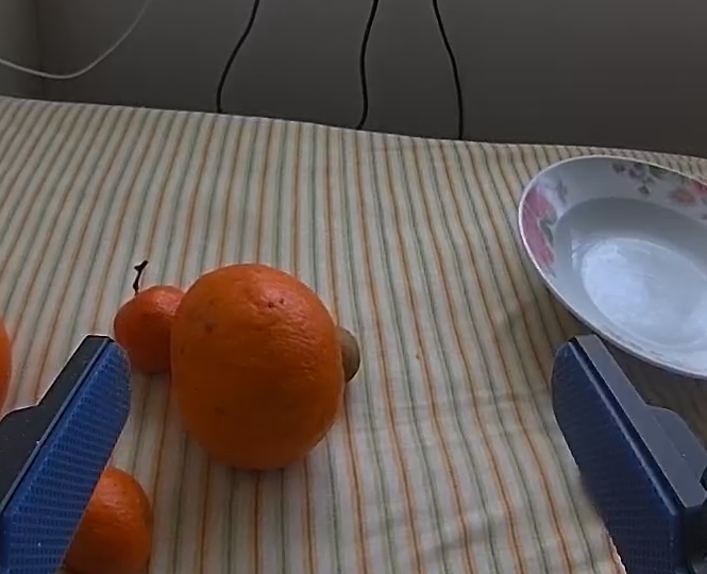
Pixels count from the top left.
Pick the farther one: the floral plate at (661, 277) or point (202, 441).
floral plate at (661, 277)

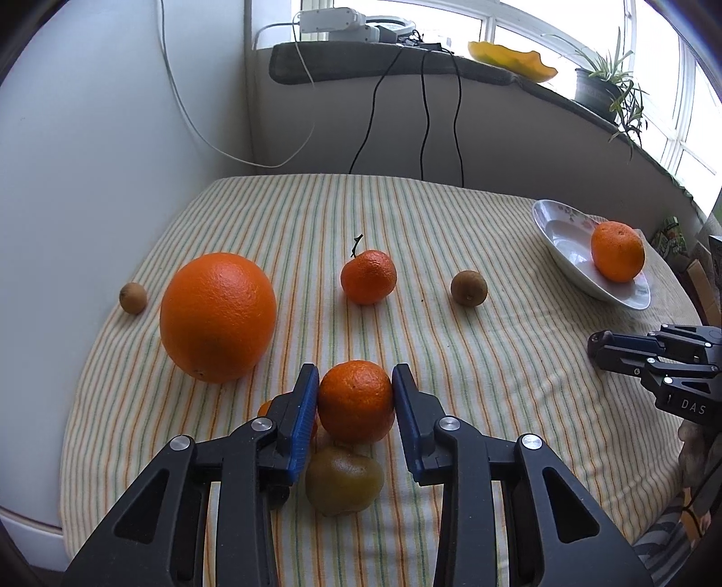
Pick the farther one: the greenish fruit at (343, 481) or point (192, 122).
point (192, 122)

